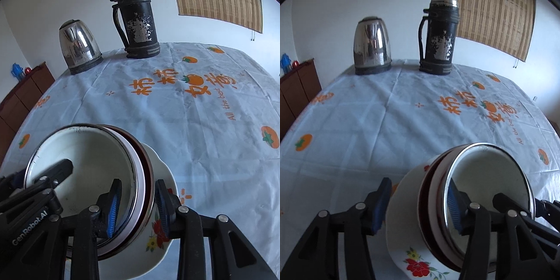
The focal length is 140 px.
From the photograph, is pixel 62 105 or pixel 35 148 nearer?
pixel 35 148

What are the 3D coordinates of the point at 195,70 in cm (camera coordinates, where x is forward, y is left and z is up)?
(32.7, -15.8, 20.0)

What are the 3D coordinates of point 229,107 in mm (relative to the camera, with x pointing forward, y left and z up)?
(225, -182, 68)

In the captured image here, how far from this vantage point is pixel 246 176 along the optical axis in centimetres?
14.5

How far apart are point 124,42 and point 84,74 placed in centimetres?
19.6

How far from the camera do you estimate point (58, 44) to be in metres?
1.40

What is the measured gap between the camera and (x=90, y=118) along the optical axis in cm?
27.3

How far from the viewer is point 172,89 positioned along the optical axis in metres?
0.28

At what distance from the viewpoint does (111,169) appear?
0.439 feet

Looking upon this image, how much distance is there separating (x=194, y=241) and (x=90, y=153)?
12.5 centimetres

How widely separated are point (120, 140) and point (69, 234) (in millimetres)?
80

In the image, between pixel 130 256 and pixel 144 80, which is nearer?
pixel 130 256

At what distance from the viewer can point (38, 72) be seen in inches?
60.68

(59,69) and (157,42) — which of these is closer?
(157,42)

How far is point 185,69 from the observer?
336mm

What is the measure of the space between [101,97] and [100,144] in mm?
223

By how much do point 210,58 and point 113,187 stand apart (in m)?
0.51

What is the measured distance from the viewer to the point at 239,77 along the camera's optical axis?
0.29m

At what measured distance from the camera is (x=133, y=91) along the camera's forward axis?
299mm

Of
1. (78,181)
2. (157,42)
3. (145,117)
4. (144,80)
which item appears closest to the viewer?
(78,181)

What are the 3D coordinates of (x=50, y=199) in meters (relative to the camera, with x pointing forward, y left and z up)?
(0.071, 0.062, -0.040)

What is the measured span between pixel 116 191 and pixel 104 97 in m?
0.26

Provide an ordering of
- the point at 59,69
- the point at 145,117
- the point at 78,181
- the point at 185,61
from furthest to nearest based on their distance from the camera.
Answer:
the point at 59,69 > the point at 185,61 > the point at 145,117 > the point at 78,181
